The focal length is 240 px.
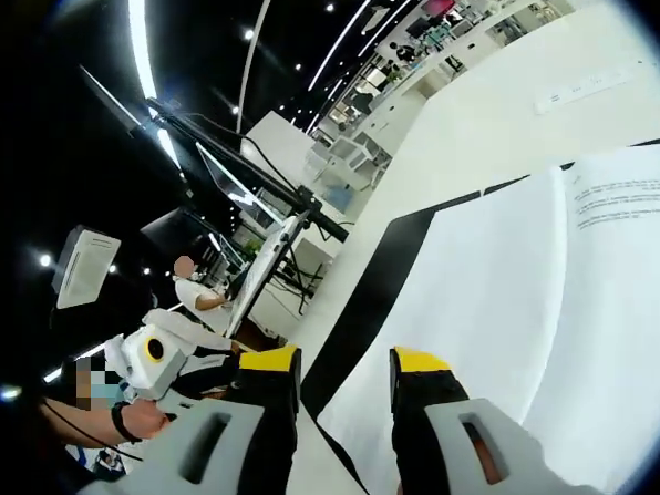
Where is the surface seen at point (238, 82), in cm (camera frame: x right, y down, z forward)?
(-146.9, -258.9, 281.2)

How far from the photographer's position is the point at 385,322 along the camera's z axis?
240mm

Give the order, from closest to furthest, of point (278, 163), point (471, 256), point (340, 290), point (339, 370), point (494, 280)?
1. point (494, 280)
2. point (471, 256)
3. point (339, 370)
4. point (340, 290)
5. point (278, 163)

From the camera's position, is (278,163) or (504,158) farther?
(278,163)

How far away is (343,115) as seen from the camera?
470.6 cm

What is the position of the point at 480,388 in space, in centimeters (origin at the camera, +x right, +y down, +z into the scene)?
(9.3, 8.8, 10.5)

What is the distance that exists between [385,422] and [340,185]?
13.124 ft

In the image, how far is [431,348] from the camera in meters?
0.165

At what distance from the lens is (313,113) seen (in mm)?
4901

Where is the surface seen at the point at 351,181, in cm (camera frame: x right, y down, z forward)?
(32.8, -102.5, 350.4)

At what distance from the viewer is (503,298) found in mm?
131

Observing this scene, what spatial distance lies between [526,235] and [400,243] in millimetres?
194

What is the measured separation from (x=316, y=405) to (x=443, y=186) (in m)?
0.344

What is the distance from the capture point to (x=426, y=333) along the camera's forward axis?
18.0cm

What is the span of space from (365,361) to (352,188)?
3796mm

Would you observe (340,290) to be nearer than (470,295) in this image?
No

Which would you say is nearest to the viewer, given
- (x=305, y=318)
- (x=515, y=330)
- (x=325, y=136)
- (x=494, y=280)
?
(x=515, y=330)

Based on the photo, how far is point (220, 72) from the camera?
2350 millimetres

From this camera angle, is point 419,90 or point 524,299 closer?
point 524,299

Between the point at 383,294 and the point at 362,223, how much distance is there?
0.259 metres

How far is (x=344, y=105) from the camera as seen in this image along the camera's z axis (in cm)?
463.4

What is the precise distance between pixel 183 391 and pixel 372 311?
0.837 feet

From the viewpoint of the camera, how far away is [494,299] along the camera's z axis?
0.453 ft
